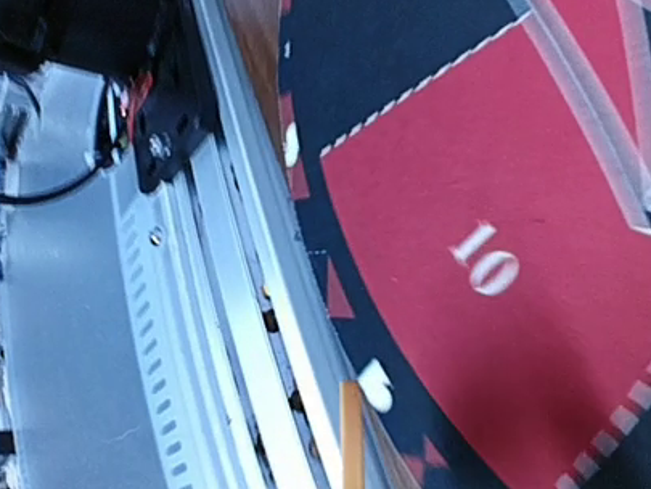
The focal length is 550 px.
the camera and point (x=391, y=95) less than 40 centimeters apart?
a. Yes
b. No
a
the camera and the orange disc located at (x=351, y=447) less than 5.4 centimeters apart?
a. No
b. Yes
a
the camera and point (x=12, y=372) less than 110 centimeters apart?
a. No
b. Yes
b
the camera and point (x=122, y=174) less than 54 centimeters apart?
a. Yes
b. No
a
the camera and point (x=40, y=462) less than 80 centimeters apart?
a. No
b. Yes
b
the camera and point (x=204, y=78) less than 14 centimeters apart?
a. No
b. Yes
a
